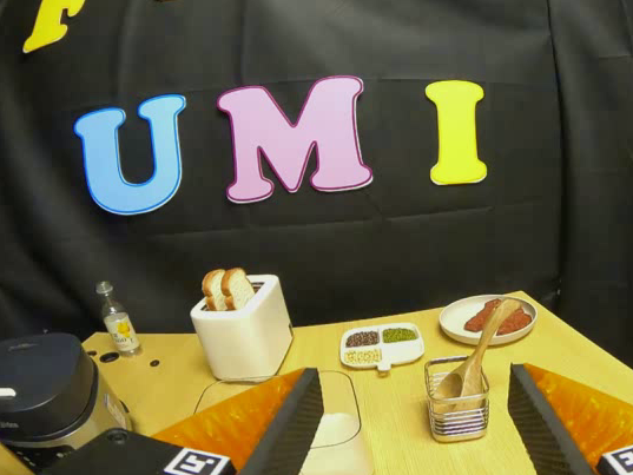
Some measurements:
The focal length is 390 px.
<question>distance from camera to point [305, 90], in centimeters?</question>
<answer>84 cm.</answer>
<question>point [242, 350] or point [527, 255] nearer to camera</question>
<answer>Point [242, 350].</answer>
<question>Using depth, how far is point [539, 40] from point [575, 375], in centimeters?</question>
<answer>117 cm.</answer>
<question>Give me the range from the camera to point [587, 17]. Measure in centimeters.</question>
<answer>78 cm.</answer>
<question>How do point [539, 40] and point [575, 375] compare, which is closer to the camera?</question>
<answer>Point [575, 375].</answer>
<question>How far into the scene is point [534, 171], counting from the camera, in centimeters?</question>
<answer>95 cm.</answer>
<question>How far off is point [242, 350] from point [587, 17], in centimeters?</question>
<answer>143 cm.</answer>
